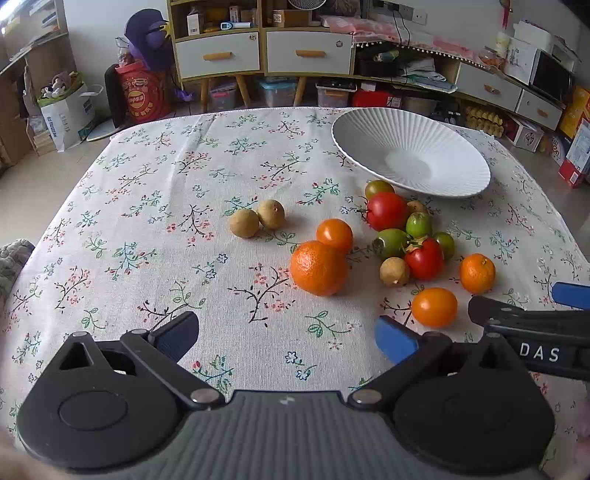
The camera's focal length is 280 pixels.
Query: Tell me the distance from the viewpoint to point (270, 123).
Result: 39.3 cm.
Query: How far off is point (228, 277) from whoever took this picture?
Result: 22.4 cm.
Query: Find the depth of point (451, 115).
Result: 105.6 cm.
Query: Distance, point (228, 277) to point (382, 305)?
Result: 12.9 cm.
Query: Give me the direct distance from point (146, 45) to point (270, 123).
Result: 106.5 cm.
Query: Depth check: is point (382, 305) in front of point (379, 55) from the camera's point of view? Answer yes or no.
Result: Yes.
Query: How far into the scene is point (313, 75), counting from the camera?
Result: 102.5 cm.
